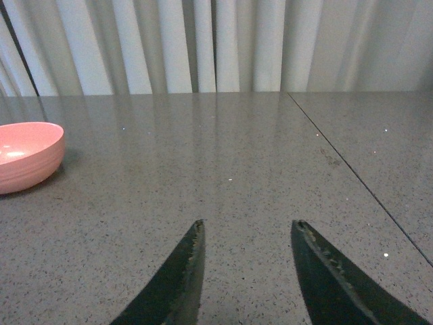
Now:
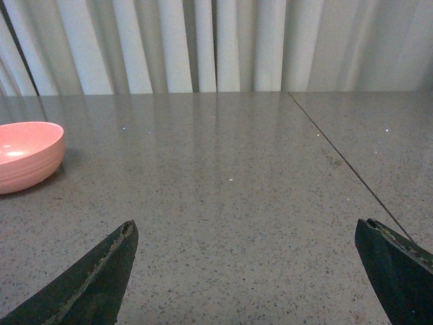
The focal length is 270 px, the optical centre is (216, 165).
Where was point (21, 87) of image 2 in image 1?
[21, 88]
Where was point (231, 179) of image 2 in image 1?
[230, 179]
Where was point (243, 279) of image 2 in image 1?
[243, 278]
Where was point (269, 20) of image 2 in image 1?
[268, 21]
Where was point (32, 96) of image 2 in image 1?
[32, 96]
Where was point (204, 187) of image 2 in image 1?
[204, 187]
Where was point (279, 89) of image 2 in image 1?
[278, 89]
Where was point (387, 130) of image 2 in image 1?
[386, 130]
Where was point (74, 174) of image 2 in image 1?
[74, 174]
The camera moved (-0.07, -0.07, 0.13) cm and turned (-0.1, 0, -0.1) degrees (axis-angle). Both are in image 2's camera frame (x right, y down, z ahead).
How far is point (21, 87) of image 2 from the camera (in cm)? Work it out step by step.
Match in image 1: (21, 88)
Lens distortion: small
With the camera's turn undone = (21, 88) rotated by (0.1, 0, 0.1) degrees = (21, 87)
Shift in x = 21 - 21 = 0 px, too small to triangulate
Depth by eye ≈ 70.7 cm
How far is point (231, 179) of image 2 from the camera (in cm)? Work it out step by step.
Match in image 1: (230, 179)
Lens distortion: small
With the camera's turn undone = (230, 179) rotated by (0.1, 0, 0.1) degrees = (230, 179)
Shift in x = 230 - 231 = -1 px, too small to triangulate
Depth by eye ≈ 36.0 cm
